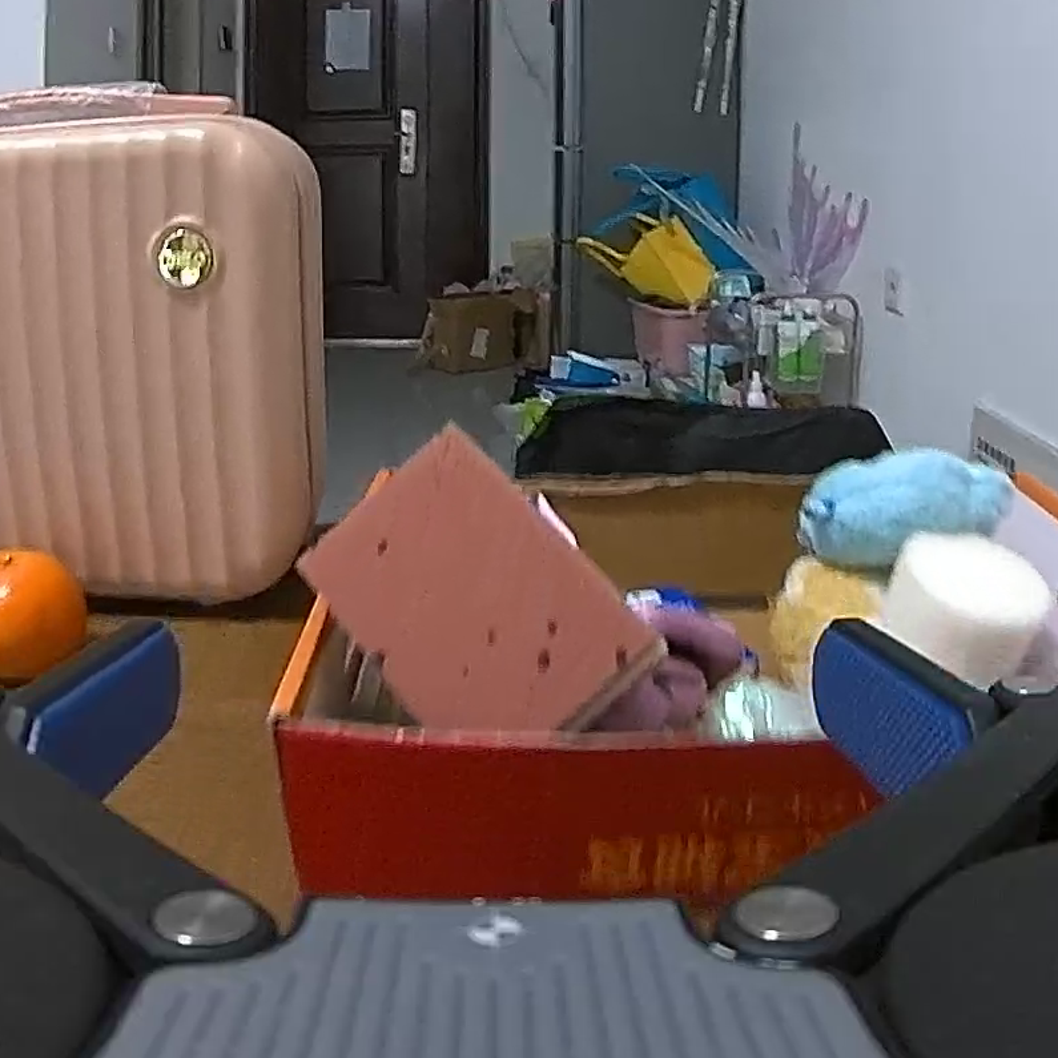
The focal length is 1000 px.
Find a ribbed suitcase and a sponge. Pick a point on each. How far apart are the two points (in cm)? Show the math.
Ribbed suitcase: at (33, 358), depth ≈ 42.9 cm
Sponge: at (486, 604), depth ≈ 29.0 cm
Difference across the image ≈ 22.7 cm
Depth difference = 42.9 - 29.0 = 13.9 cm
Total distance = √(difference across the image² + depth difference²) = √(22.7² + 13.9²) = 26.6 cm
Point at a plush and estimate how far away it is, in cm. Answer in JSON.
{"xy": [905, 509], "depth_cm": 35.0}
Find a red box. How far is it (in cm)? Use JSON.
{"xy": [546, 804], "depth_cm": 25.9}
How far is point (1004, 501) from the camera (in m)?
0.35
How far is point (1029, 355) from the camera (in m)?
1.34
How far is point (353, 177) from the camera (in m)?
4.71
